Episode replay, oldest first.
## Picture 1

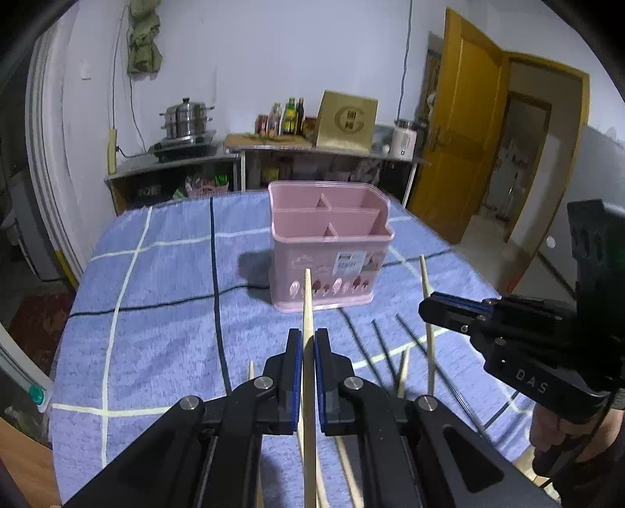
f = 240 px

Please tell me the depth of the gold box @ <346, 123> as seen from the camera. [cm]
103.5
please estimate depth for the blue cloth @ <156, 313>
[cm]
27.7
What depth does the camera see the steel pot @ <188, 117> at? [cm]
91.4
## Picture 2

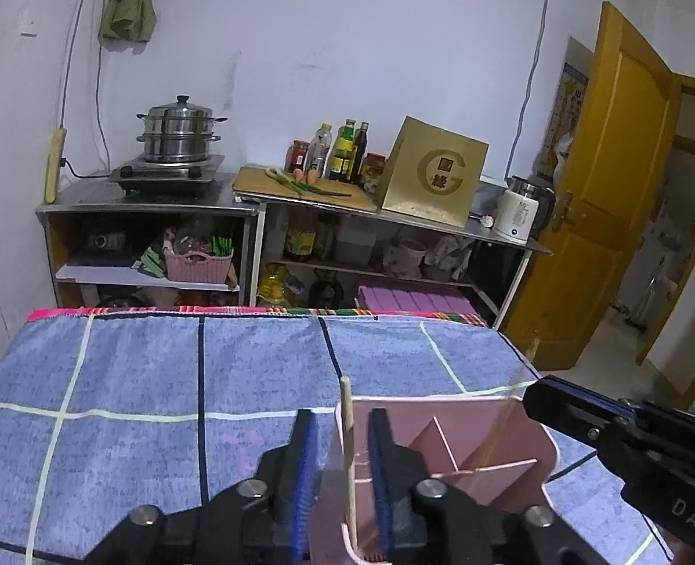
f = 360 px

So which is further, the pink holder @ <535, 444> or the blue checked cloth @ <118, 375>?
blue checked cloth
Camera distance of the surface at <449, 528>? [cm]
5.9
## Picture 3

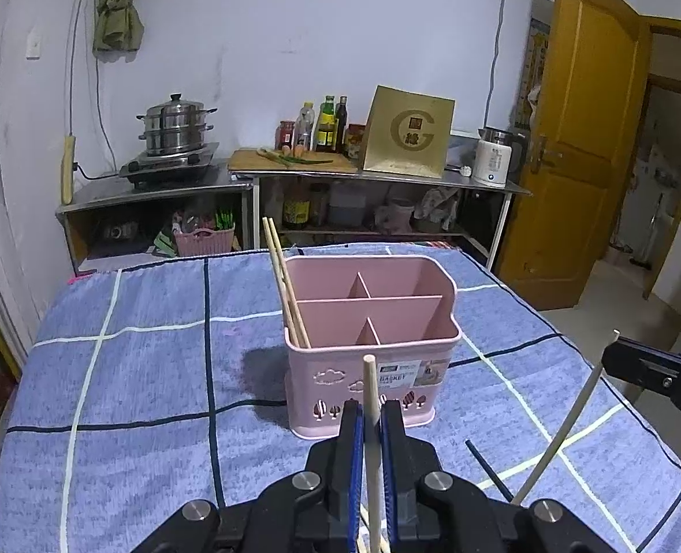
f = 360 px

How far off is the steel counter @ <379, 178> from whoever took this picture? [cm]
117.6
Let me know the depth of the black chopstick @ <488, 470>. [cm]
27.5
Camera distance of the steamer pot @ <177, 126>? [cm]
109.5
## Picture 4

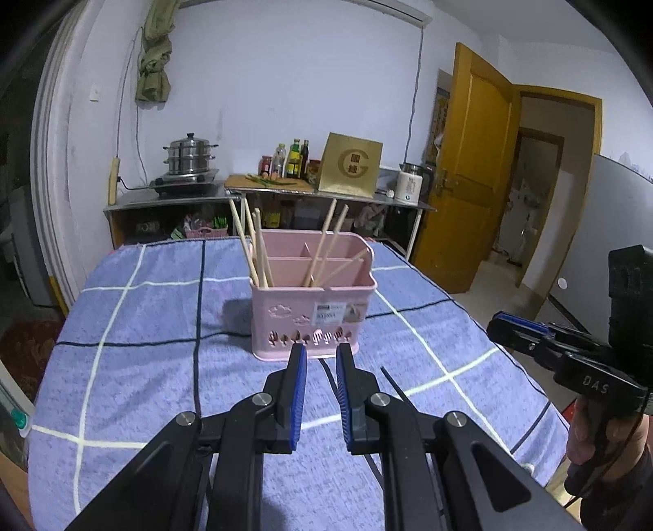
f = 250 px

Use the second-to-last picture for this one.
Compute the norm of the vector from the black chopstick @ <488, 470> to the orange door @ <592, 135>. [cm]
178.6
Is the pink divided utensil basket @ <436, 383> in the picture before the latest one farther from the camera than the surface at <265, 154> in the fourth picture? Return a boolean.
false
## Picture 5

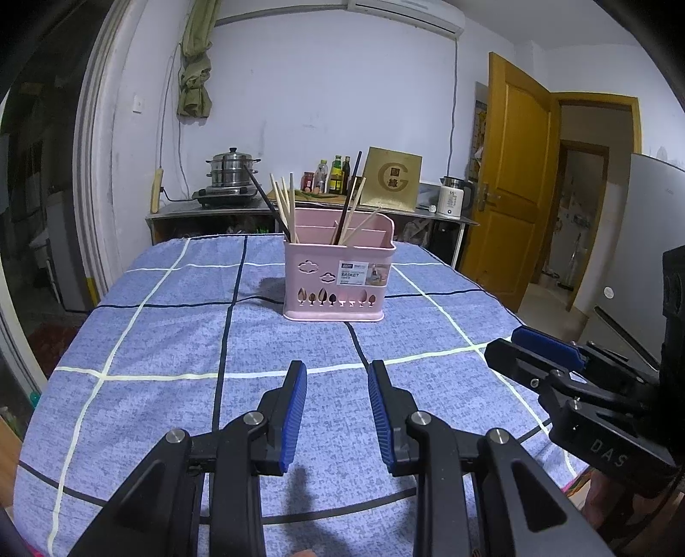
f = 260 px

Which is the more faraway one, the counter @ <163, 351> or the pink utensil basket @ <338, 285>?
pink utensil basket
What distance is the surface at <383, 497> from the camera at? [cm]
16.0
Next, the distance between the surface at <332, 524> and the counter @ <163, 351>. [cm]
26.1
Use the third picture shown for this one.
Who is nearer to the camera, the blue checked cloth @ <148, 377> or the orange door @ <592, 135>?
blue checked cloth
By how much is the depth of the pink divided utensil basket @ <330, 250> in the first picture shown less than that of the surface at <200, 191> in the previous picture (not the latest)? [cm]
77.1
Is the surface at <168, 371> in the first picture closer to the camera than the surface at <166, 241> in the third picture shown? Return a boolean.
true
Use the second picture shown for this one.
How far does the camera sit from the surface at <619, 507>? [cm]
27.6
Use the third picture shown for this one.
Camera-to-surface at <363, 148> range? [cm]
124.1
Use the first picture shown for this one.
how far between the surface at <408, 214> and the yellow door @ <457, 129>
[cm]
126.8
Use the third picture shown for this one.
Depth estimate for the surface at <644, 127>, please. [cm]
233.0
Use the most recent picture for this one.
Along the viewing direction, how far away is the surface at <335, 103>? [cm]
133.9
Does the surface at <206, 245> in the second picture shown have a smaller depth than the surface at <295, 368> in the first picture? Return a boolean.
false
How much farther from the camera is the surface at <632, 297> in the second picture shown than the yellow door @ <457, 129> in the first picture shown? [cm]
174.1
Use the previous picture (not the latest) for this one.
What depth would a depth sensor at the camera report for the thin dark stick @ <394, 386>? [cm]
29.9
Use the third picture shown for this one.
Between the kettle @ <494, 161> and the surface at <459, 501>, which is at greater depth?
kettle @ <494, 161>
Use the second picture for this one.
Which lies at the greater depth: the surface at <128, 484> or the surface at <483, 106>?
surface at <483, 106>
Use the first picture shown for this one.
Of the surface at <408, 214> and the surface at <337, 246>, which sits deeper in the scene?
surface at <408, 214>
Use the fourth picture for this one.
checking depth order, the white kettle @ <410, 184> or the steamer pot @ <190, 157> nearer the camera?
steamer pot
